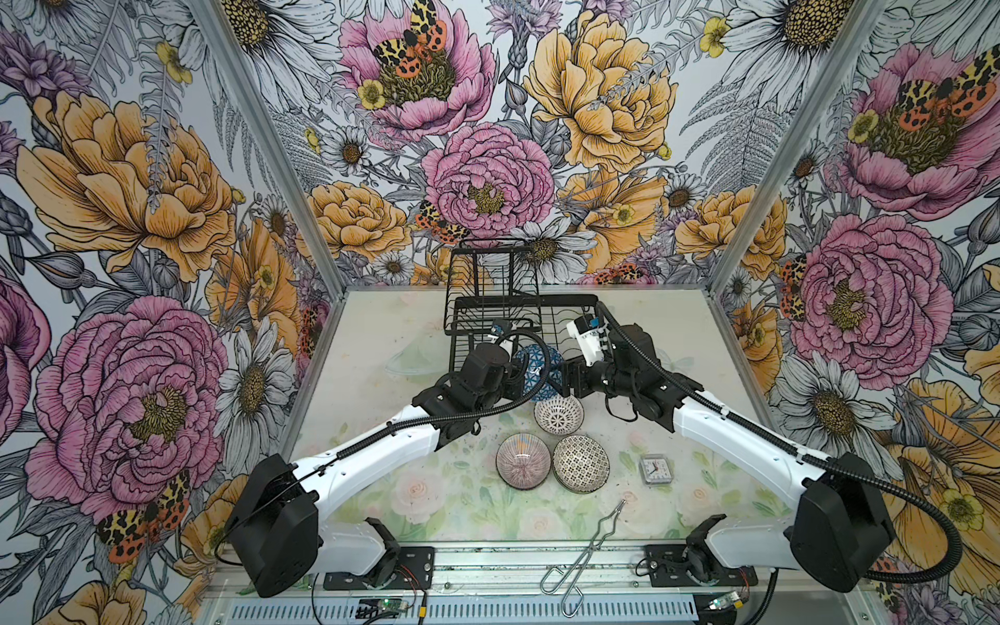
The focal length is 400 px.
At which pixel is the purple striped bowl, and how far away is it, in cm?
(523, 461), 86.7 cm
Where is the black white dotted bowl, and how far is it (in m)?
(581, 464), 0.858 m
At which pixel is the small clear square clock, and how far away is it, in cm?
(655, 470), 85.8 cm
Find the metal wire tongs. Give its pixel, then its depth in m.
(569, 574), 0.750 m
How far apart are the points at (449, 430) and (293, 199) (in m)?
0.777
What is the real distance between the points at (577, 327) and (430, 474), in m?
0.464
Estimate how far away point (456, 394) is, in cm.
62.3
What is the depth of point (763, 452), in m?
0.478
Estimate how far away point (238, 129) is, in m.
0.825
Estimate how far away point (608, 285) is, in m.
1.289
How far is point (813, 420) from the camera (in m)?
0.885
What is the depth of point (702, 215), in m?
1.087
